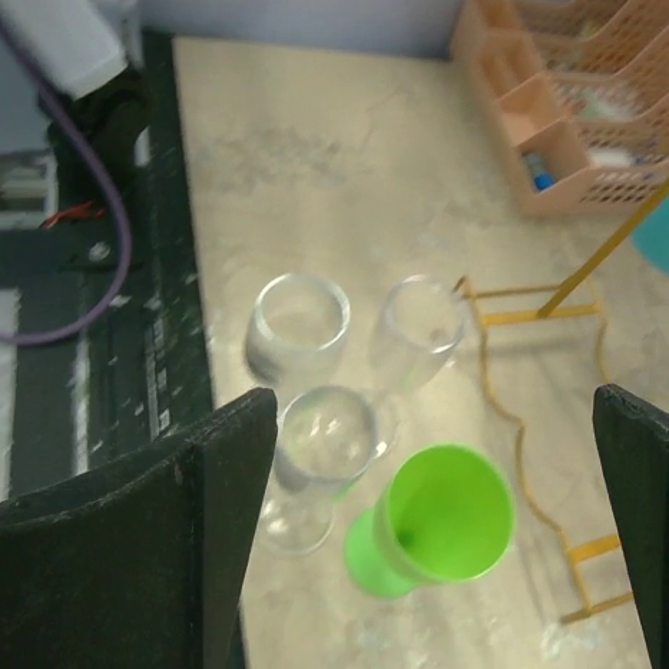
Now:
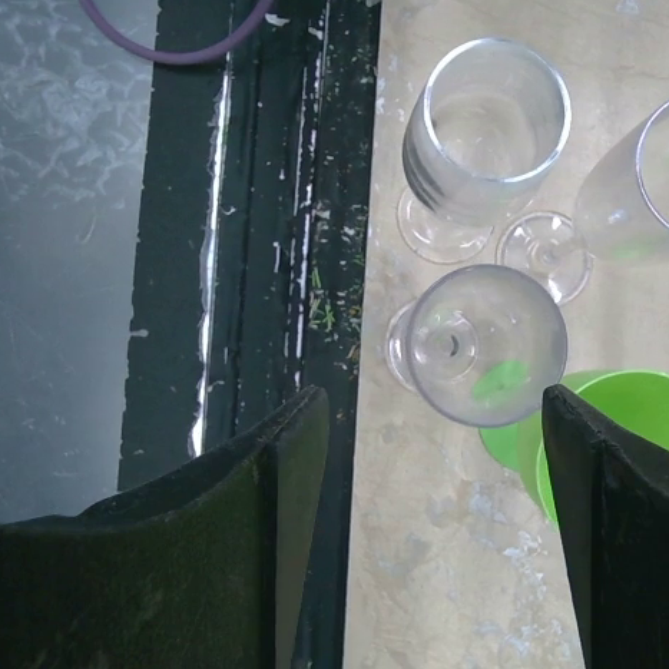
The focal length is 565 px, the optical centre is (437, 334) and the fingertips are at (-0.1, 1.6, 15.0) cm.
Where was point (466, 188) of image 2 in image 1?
[296, 361]
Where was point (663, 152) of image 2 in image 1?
[406, 317]
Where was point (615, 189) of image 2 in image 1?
[383, 340]
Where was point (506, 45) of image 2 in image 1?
[301, 276]
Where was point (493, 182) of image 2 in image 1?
[313, 351]
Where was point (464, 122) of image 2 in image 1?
[286, 327]
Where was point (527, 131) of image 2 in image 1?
[326, 325]
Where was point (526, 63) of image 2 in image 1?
[317, 286]
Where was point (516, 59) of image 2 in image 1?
[310, 285]
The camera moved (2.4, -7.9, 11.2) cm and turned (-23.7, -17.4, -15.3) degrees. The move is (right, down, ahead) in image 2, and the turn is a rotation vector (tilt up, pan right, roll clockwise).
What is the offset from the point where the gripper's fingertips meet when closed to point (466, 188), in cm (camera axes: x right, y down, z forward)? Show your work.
Same point in image 1: (296, 361)
Lens distortion: small
With the camera's turn undone = (296, 361) rotated by (23.7, 17.4, 15.3) degrees = (498, 104)
Shift in y = 104 - 188 = -84 px
Pixels from centre = 104 - 334 = -230 px
Depth = (focal length * move down - pixels from centre * move ahead) / shift = (565 * (-7.9) - (-230) * 11.2) / (-84) = (-4463.5 - (-2576)) / (-84) = -1887.5 / (-84) = 22.5 cm
Right of the camera = (x - centre x) * depth / focal length = (466 - 437) * 22.5 / 565 = 1.2 cm
Down from the camera = (y - centre y) * depth / focal length = (188 - 334) * 22.5 / 565 = -5.8 cm
From the fingertips = (right, down, depth) - fingertips = (1.2, -5.8, 22.5) - (-0.1, 1.6, 15.0) = (1.3, -7.4, 7.5) cm
Is that point where the fingertips would close? no
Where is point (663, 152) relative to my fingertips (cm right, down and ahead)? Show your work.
Same point in image 1: (406, 317)
Lens distortion: small
With the camera's turn undone = (406, 317) rotated by (23.7, 17.4, 15.3) degrees = (629, 78)
Shift in y = 78 - 152 = -74 px
Pixels from centre = 78 - 334 = -256 px
Depth = (focal length * move down - pixels from centre * move ahead) / shift = (565 * (-7.9) - (-256) * 11.2) / (-74) = (-4463.5 - (-2867.2)) / (-74) = -1596.3 / (-74) = 21.6 cm
Right of the camera = (x - centre x) * depth / focal length = (663 - 437) * 21.6 / 565 = 8.6 cm
Down from the camera = (y - centre y) * depth / focal length = (152 - 334) * 21.6 / 565 = -7.0 cm
From the fingertips = (right, down, depth) - fingertips = (8.6, -7.0, 21.6) - (-0.1, 1.6, 15.0) = (8.7, -8.6, 6.6) cm
Is that point where the fingertips would close? no
